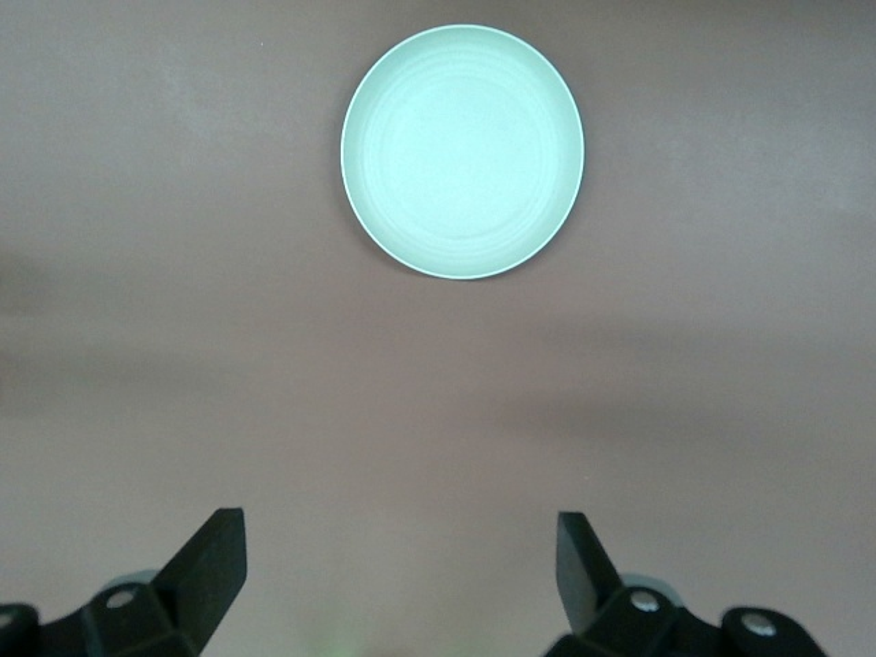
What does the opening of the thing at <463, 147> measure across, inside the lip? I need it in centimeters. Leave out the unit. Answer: 21.3
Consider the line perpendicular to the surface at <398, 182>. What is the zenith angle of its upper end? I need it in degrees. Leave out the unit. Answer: 4
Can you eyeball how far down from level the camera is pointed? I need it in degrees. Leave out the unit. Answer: 76
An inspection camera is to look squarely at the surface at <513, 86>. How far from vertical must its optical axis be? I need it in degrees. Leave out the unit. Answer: 17
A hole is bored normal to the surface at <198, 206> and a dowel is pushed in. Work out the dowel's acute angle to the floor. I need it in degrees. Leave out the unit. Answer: 90
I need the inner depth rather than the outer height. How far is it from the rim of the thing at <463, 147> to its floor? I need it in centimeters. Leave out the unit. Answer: 1.9
